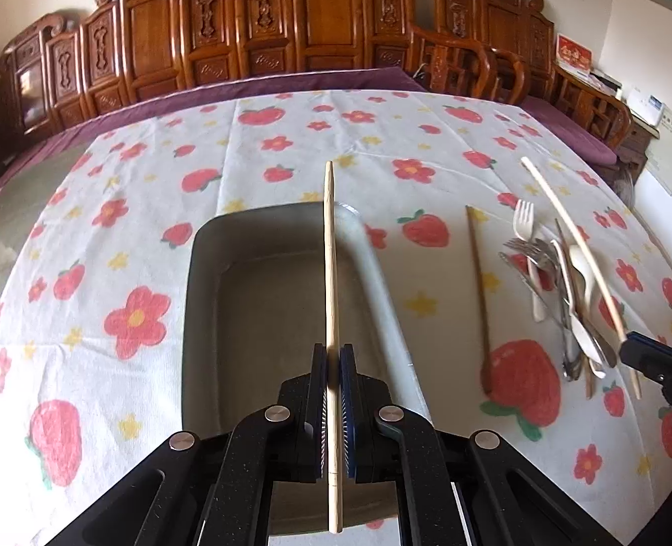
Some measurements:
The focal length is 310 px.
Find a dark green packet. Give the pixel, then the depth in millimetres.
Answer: dark green packet not visible
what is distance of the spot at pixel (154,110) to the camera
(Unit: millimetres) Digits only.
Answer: 807
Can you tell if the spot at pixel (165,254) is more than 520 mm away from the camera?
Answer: nope
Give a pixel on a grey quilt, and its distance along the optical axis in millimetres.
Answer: not visible
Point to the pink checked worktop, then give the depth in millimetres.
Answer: not visible
